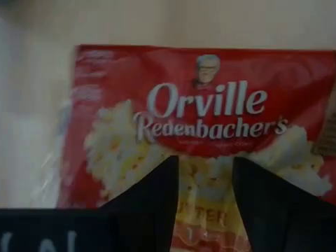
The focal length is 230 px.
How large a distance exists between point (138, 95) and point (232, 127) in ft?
0.160

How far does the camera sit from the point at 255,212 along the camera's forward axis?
76 millimetres

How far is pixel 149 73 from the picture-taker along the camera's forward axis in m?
0.114

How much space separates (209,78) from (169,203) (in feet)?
0.189

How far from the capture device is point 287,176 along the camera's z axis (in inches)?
3.69

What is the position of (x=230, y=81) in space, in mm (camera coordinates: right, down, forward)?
(28, -20, 100)

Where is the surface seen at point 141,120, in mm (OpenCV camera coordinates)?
(-13, -3, 115)

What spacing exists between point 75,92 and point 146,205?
0.088 metres

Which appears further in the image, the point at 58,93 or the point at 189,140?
the point at 58,93

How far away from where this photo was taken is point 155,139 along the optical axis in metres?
0.113

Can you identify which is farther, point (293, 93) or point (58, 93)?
point (58, 93)

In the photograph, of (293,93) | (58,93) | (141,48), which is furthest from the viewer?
(58,93)

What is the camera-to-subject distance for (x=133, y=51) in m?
0.118

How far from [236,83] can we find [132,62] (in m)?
0.053

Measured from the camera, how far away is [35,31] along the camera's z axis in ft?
0.506

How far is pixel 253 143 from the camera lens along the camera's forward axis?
99mm

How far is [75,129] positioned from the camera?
0.415 ft
